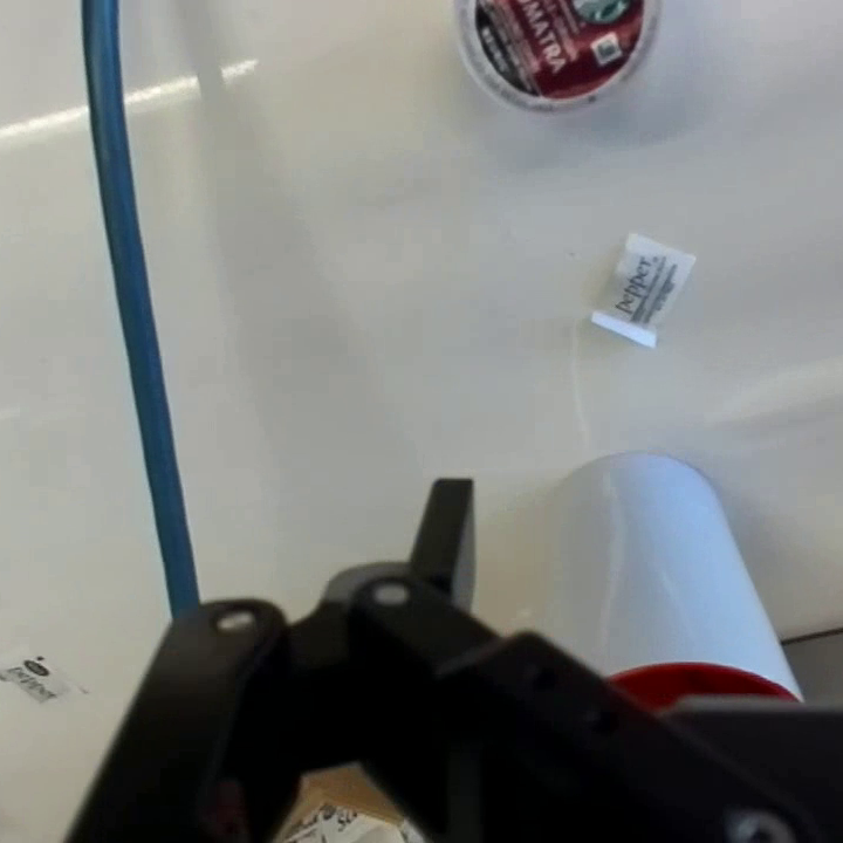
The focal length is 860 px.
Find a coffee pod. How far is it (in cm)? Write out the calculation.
Position in the image: (557, 40)
Opposite edges: (467, 55), (641, 55)
Size in pixels = 641 - 467 = 174 px
Physical size ≈ 4.2 cm
Depth = focal length * physical size / size in pixels = 860 * 4.2 / 174 = 20.8 cm
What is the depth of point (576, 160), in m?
0.272
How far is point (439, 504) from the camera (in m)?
0.144
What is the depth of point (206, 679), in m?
0.097
